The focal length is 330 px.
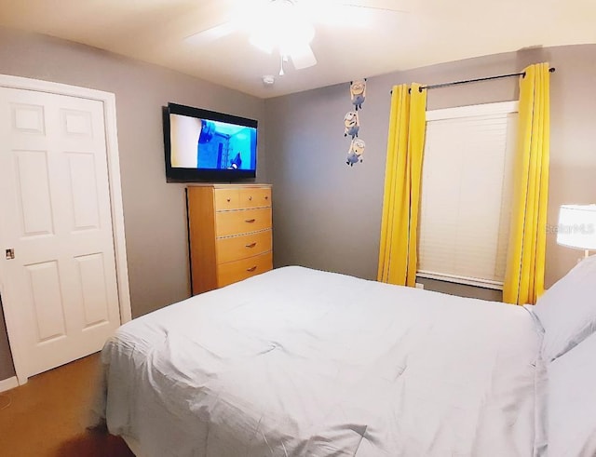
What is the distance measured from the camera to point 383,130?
3168 mm

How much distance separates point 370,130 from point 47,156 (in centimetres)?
272

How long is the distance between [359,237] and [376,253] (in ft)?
0.79

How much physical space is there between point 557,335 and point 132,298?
299 cm

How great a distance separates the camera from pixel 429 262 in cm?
310

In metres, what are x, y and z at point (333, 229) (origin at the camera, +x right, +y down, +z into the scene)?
(0.40, 0.01, 3.61)

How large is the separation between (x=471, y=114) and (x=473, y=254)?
1203mm

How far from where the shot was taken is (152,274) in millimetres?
3016

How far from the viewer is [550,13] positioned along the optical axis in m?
1.95

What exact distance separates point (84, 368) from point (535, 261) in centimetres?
360

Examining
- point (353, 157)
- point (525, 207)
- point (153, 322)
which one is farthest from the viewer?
point (353, 157)

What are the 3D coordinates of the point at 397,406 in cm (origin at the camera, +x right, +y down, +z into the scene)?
(31, 56, 101)

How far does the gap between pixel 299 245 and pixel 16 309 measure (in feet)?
8.50

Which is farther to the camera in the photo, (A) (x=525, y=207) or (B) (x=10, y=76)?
(A) (x=525, y=207)

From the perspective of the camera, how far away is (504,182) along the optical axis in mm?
2688

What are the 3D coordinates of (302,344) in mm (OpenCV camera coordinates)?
(18, 505, 1409)

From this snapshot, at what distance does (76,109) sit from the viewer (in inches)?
95.9

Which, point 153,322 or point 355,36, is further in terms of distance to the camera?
point 355,36

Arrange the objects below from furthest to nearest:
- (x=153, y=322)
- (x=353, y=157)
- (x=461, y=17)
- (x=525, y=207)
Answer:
(x=353, y=157) > (x=525, y=207) > (x=461, y=17) > (x=153, y=322)

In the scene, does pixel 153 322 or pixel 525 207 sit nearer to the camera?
pixel 153 322

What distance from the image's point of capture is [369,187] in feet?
10.9

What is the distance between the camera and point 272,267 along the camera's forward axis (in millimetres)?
3816

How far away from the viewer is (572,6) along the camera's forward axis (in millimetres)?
1886
